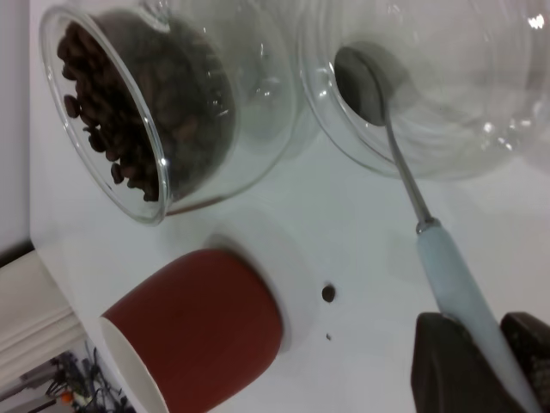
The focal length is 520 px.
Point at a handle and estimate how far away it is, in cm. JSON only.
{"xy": [461, 301], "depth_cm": 12.6}
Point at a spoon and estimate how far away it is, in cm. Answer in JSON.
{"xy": [359, 79], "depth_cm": 19.3}
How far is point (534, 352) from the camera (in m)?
0.112
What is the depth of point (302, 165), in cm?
24.1
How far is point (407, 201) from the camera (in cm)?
20.3
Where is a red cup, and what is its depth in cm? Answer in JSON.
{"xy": [195, 333], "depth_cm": 28.9}
